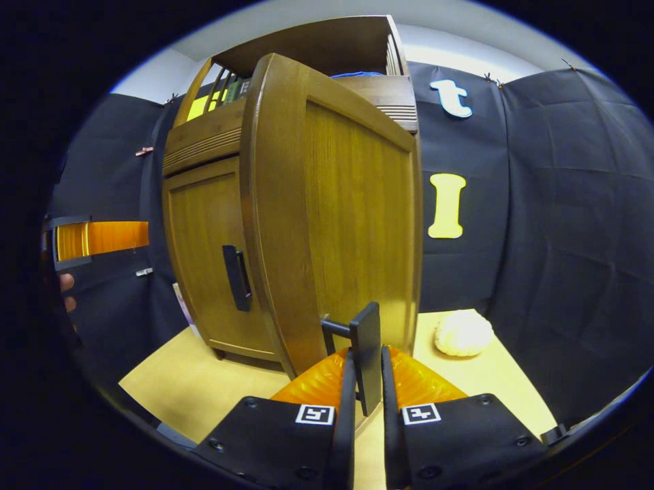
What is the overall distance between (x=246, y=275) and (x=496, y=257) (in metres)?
1.176

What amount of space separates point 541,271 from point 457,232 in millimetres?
485

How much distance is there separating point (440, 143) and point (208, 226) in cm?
96.9

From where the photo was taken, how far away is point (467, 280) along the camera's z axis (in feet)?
3.206

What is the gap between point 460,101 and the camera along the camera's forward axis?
0.708 meters

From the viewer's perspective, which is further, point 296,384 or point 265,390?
point 265,390

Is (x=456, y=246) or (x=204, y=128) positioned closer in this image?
(x=204, y=128)

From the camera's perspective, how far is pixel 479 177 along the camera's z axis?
0.811 meters

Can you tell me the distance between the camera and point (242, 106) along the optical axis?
326mm

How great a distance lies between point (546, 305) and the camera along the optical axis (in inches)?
22.26

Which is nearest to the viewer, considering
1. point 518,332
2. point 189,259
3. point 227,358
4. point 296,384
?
point 296,384

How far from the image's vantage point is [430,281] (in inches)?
39.50

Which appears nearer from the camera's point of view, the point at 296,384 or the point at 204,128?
the point at 296,384

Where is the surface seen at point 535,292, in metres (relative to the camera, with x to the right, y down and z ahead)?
(0.956, 0.257, 0.648)

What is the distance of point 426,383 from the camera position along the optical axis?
7.6 centimetres

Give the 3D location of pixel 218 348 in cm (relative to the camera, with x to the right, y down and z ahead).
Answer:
(-33.2, 32.9, 51.2)

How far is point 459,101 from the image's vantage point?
2.291 ft

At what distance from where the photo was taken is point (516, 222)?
0.773 meters

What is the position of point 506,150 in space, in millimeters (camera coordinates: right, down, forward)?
(890, -584, 739)

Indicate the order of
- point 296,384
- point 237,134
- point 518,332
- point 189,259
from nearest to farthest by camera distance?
1. point 296,384
2. point 237,134
3. point 189,259
4. point 518,332

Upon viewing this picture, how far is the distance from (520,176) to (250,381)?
1444 millimetres

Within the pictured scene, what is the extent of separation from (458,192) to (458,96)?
60.0 cm

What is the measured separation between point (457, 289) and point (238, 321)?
3.482 ft
